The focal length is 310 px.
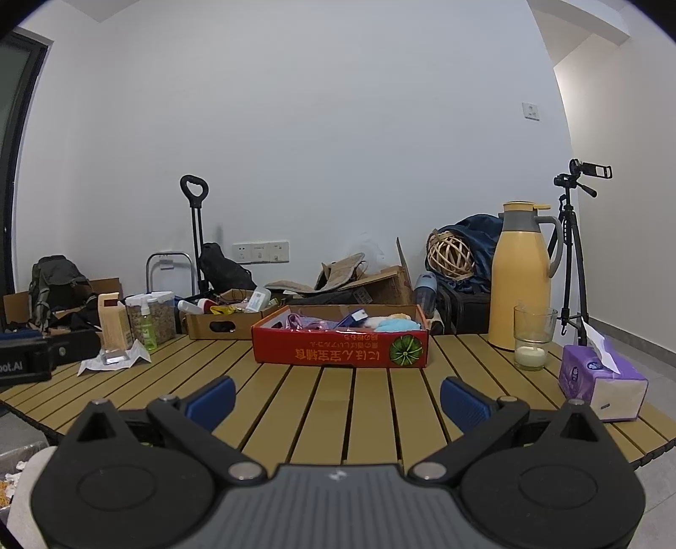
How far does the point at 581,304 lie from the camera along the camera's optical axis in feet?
2.79

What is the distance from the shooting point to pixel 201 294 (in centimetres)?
104.5

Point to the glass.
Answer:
(533,338)

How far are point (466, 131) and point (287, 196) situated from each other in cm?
83.7

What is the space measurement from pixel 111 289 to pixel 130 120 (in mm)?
945

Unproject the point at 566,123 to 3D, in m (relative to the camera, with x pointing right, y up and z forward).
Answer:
(1.134, 0.908, 1.060)

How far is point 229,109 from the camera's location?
1.20 metres

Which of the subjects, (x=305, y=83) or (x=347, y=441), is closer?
(x=347, y=441)

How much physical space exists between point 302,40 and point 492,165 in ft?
3.53

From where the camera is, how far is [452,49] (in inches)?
41.41

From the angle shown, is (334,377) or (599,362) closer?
(599,362)

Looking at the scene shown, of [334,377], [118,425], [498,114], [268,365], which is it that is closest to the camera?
[118,425]

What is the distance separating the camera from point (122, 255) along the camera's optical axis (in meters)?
1.37

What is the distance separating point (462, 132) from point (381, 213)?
52.9cm

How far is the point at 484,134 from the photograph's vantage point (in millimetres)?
1131

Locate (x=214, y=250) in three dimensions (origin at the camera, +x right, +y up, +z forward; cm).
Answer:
(-47.6, 20.9, 112.7)

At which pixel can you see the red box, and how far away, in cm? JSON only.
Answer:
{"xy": [338, 354], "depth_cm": 55.3}

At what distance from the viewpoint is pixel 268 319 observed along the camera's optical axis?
0.66 m

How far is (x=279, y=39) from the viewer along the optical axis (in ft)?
3.63
